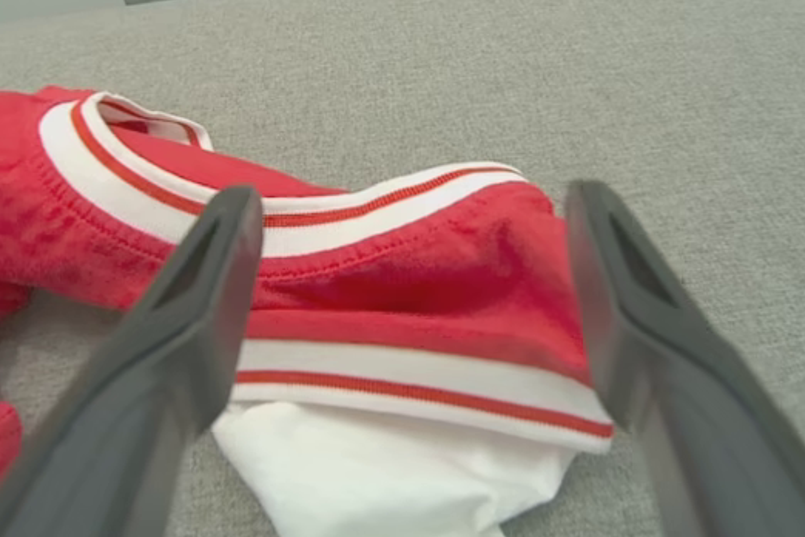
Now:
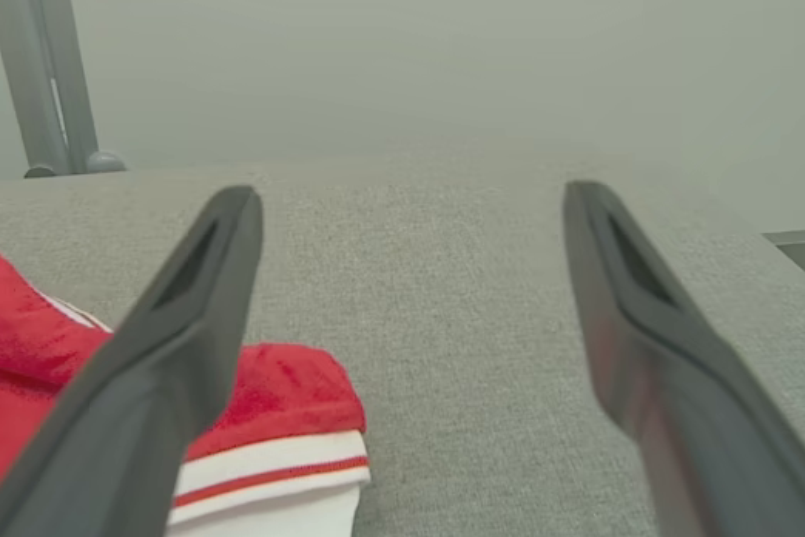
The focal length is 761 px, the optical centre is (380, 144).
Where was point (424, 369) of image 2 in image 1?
[586, 139]
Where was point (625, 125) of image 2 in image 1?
out of view
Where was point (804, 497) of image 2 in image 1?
on the gripper
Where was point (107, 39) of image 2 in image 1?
out of view
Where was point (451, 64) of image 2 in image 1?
out of view
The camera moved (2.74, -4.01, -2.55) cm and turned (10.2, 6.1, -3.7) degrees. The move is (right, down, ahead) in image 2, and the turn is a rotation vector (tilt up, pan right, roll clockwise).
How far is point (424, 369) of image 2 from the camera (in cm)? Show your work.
Same point in image 1: (586, 139)
Lens distortion: small
With the camera's turn undone = (586, 139) rotated by (-10.2, -6.1, 3.7) degrees = (499, 285)
Disparity in y = 285 − 369 = -84 px
Pixels from centre = 285 − 144 = 141 px
Depth = (focal length × move down − pixels from centre × move ahead) ÷ disparity = (761 × (-4.01) − 141 × (-2.55)) ÷ (-84) = (-3051.61 − (-359.55)) ÷ (-84) = -2692.06 ÷ (-84) = 32.0 cm
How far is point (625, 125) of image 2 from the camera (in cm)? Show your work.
Same point in image 1: out of view, so can't triangulate
Depth ≈ 88.6 cm
